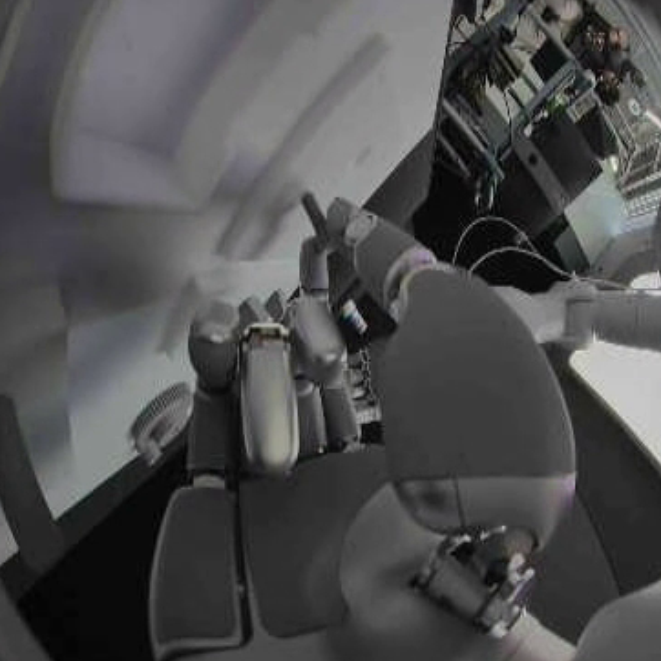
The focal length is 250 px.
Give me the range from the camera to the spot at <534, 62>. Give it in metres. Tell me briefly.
The depth is 0.673 m.

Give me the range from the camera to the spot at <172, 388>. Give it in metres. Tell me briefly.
The depth is 0.180 m.

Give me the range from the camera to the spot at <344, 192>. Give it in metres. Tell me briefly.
The depth is 0.173 m.

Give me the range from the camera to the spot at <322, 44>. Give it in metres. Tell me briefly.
The depth is 0.061 m.

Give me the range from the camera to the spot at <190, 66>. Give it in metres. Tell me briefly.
The depth is 0.042 m.

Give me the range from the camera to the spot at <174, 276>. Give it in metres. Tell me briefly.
The depth is 0.099 m.

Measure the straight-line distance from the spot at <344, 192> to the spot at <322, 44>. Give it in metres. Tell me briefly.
Close to 0.113 m.

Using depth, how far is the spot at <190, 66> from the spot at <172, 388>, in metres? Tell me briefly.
They're about 0.189 m apart.

